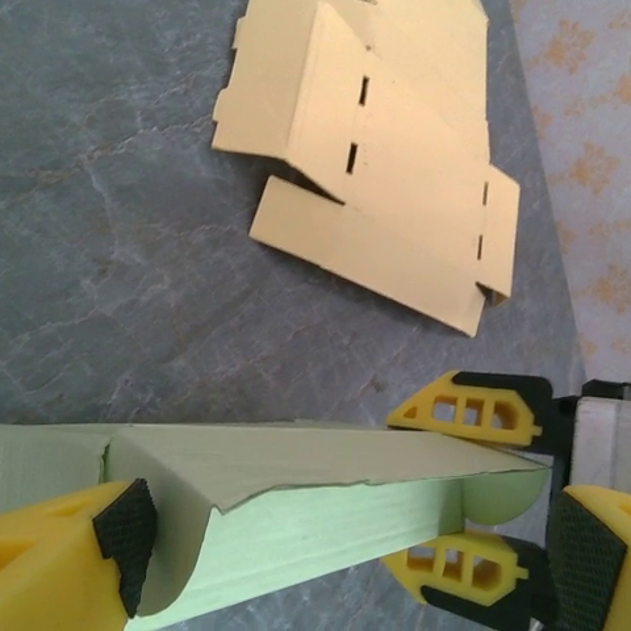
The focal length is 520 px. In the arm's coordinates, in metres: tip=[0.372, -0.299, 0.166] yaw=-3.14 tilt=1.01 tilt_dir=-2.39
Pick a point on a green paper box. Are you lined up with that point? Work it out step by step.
Green paper box: pixel (312, 506)
Spot straight below the gripper: (52, 456)
Offset right in the picture ≈ 0.028 m
Offset up in the picture ≈ -0.009 m
Picture right, in the arm's axes = (cos(yaw), sin(yaw)) = (cos(-3.14), sin(-3.14)) = (-1.000, -0.002)
Picture up, in the arm's axes = (-sin(yaw), cos(yaw)) = (0.002, -1.000)
Move = offset right × picture right + offset up × picture up = 0.028 × (-1.000, -0.002) + (-0.009) × (0.002, -1.000) = (-0.028, 0.009) m
Goal = tip + move = (0.372, -0.299) + (-0.028, 0.009) = (0.344, -0.290) m
Length of the move = √((-0.028)² + 0.009²) = 0.029 m
Lined up (within 0.02 m)? 0.029 ≥ 0.02, so no
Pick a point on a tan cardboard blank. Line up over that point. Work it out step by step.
Tan cardboard blank: pixel (364, 158)
Spot straight below the gripper: (52, 456)
Offset right in the picture ≈ 0.146 m
Offset up in the picture ≈ 0.161 m
Picture right, in the arm's axes = (cos(yaw), sin(yaw)) = (cos(-3.14), sin(-3.14)) = (-1.000, -0.002)
Picture up, in the arm's axes = (-sin(yaw), cos(yaw)) = (0.002, -1.000)
Move = offset right × picture right + offset up × picture up = 0.146 × (-1.000, -0.002) + 0.161 × (0.002, -1.000) = (-0.146, -0.161) m
Goal = tip + move = (0.372, -0.299) + (-0.146, -0.161) = (0.226, -0.460) m
Length of the move = √((-0.146)² + (-0.161)²) = 0.217 m
Lined up before the move (within 0.02 m)? 0.217 ≥ 0.02, so no
